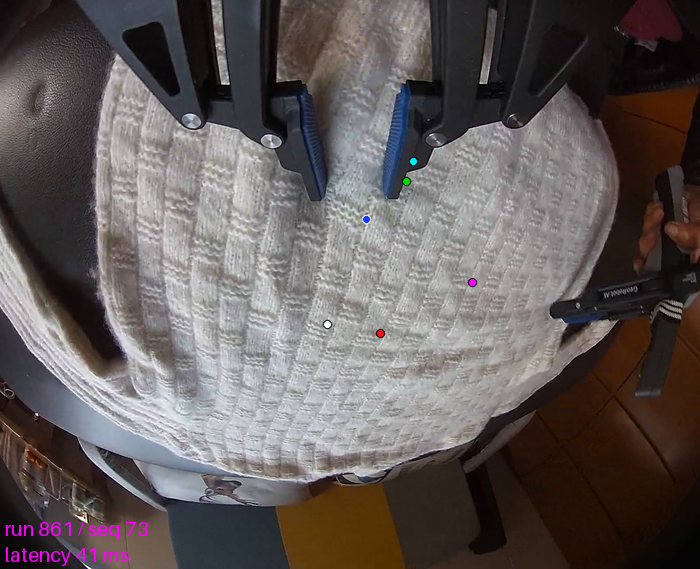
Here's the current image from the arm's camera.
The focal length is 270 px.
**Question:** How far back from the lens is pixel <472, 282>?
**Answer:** 0.176 meters

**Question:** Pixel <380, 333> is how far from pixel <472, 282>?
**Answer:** 0.073 meters

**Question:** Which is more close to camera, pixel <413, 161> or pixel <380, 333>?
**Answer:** Pixel <413, 161>

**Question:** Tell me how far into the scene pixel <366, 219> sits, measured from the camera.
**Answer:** 0.137 meters

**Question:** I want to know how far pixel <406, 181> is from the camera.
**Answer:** 0.130 meters

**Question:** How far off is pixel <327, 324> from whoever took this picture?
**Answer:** 0.158 meters

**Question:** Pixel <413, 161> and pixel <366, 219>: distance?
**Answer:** 0.047 meters

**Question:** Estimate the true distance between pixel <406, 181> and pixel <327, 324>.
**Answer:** 0.093 meters

